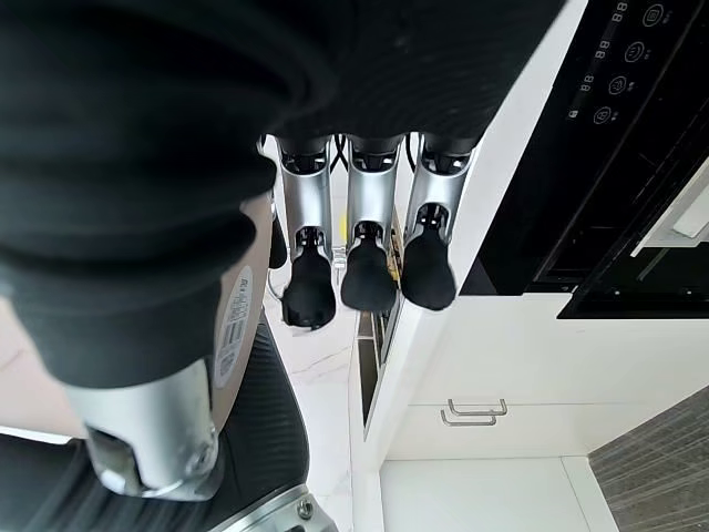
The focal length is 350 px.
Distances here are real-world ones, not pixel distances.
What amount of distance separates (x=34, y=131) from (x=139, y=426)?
0.051m

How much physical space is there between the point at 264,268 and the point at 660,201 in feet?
1.134

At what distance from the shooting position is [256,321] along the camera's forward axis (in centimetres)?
11.9

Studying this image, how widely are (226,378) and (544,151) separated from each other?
34.5 centimetres

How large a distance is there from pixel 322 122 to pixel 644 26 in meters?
0.330

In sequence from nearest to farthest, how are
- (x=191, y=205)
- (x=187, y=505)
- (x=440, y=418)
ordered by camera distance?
(x=191, y=205) → (x=187, y=505) → (x=440, y=418)

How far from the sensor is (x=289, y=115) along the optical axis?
61mm

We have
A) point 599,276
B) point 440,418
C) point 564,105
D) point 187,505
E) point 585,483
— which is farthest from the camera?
point 585,483

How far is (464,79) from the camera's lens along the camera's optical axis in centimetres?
6.3

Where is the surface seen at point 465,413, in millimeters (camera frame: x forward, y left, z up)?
(796, -294, -296)

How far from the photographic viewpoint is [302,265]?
5.24 inches

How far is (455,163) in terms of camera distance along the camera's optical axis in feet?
0.384

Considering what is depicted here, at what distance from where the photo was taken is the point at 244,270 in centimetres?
9.1

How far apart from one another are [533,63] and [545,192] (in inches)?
5.02

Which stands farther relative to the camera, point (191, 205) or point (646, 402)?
point (646, 402)

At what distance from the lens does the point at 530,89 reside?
0.932 ft

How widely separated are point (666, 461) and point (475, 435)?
0.488 metres

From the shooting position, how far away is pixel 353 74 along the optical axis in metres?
0.060

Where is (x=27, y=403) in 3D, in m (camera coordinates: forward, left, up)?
(0.099, 0.088, -0.034)

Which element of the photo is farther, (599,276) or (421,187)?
(599,276)

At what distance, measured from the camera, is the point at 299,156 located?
0.123 meters

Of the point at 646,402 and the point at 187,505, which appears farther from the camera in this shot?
the point at 646,402

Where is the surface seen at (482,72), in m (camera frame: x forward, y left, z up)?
(0.062, -0.026, 0.037)
